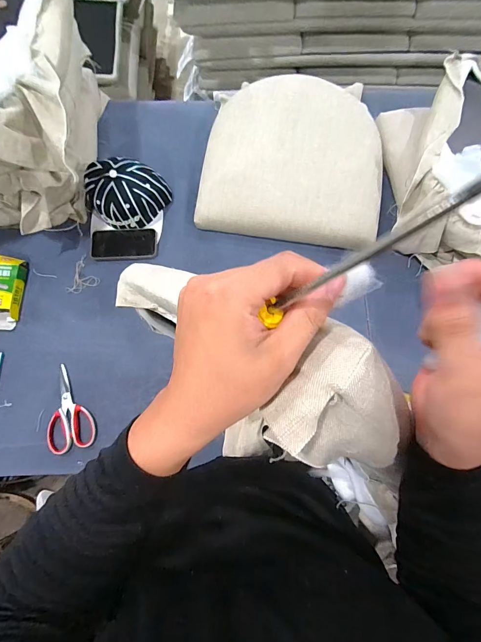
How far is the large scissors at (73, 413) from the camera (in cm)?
71.4
